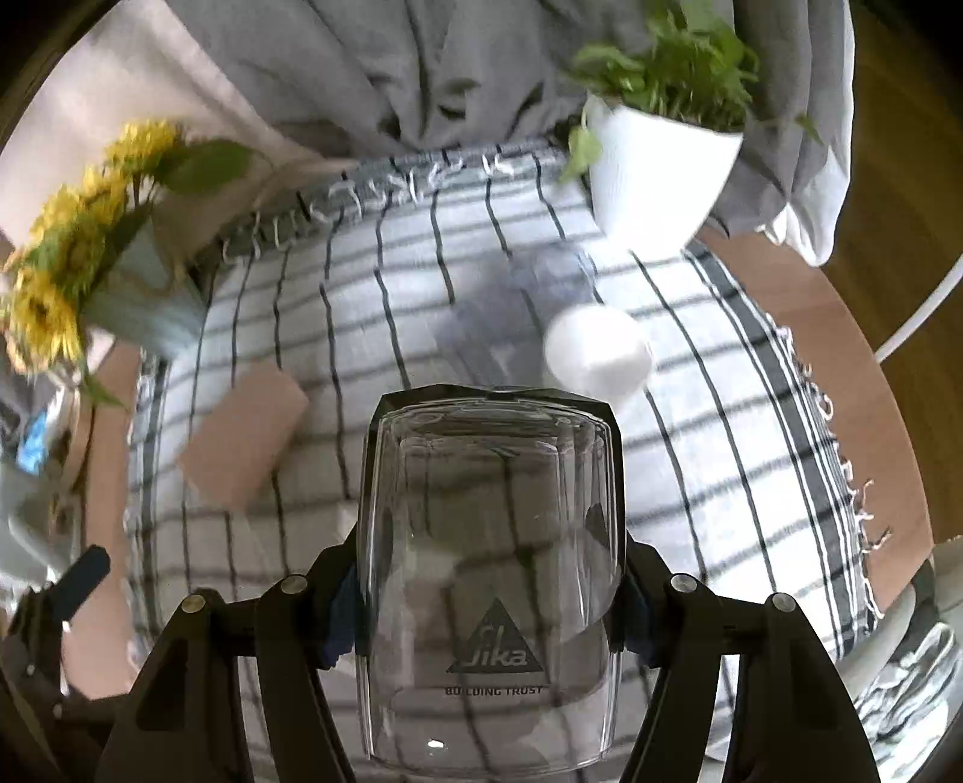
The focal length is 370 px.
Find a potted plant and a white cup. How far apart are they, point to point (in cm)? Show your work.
Potted plant: at (656, 140), depth: about 19.4 cm
White cup: at (596, 352), depth: about 21.0 cm
Difference across the image: about 17.3 cm
Depth difference = 21.0 - 19.4 = 1.6 cm
Total distance = sqrt(difference across the image^2 + depth difference^2) = sqrt(17.3^2 + 1.6^2) = 17.4 cm
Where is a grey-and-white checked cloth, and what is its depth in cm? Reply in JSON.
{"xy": [346, 281], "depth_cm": 33.4}
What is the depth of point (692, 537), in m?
0.214
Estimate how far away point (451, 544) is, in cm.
8.3
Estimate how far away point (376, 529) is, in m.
0.083
